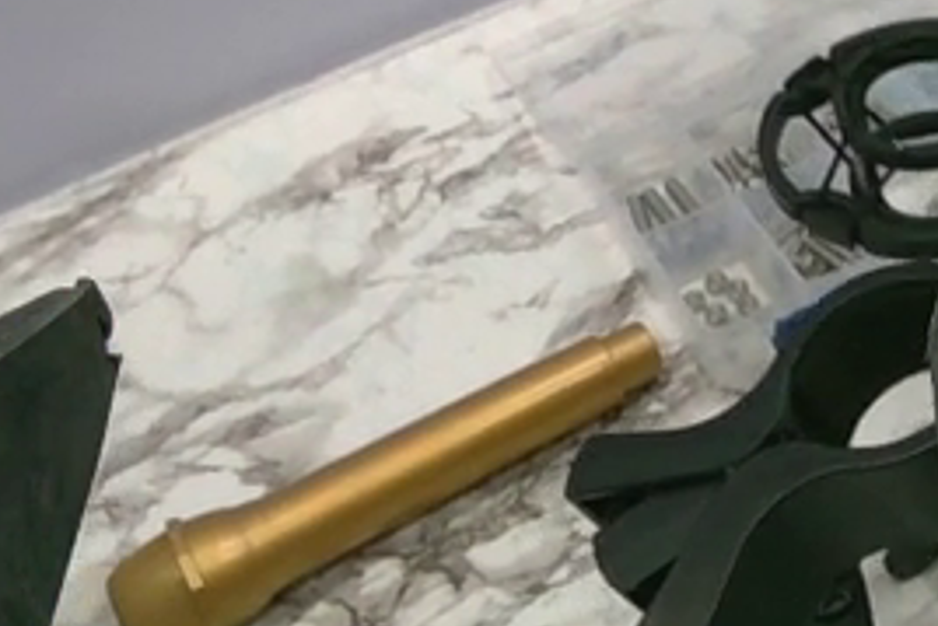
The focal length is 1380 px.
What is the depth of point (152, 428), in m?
0.618
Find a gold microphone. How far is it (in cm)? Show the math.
Pixel: (211, 568)
Edge pixels: (122, 619), (660, 350)
Apparent size = sqrt((660 - 122)**2 + (619 - 350)**2) = 602 px
True size ~ 23.1 cm
Depth = focal length * true size / apparent size = 1380 * 23.1 / 602 = 53.0 cm
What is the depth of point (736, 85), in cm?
71.5
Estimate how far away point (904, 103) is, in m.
0.422
